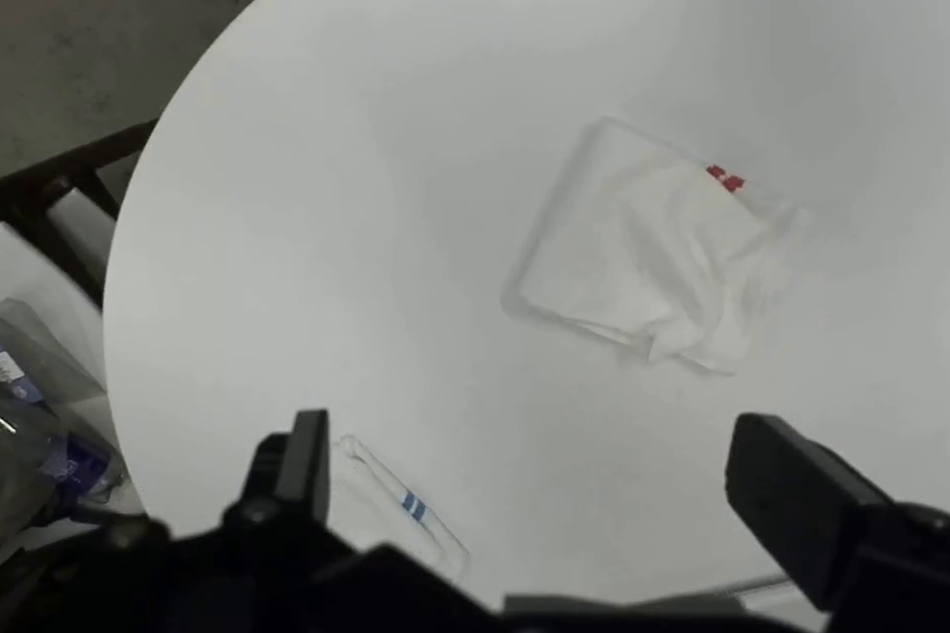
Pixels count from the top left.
Determine the physical width of the towel seen at <655, 270>. I need it in metres. Reply in plain English.
=> I'd put it at 0.181 m.
what depth is the towel seen at <655, 270> at
I need it in metres. Reply in plain English.
=> I'd say 0.558 m.
